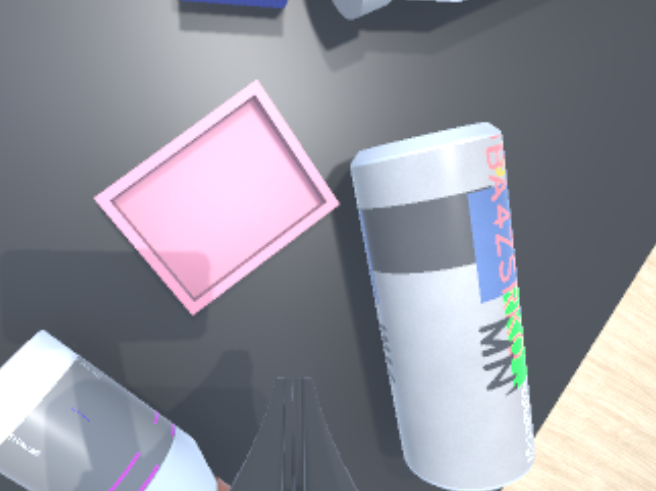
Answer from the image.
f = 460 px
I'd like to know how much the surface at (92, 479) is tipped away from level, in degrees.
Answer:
around 6 degrees
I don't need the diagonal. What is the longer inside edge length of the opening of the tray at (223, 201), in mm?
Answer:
around 64 millimeters
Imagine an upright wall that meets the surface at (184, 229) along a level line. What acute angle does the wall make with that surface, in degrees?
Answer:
around 90 degrees
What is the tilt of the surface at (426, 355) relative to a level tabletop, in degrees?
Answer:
around 47 degrees
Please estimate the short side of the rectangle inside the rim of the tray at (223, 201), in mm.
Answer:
around 47 millimeters
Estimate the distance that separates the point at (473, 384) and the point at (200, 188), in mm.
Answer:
around 123 millimeters
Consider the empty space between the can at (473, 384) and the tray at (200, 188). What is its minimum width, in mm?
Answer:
around 7 millimeters
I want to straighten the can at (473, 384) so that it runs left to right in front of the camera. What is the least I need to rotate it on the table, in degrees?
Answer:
around 78 degrees
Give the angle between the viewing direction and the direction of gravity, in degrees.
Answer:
around 17 degrees
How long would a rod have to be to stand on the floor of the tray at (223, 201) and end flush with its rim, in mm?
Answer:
around 8 millimeters
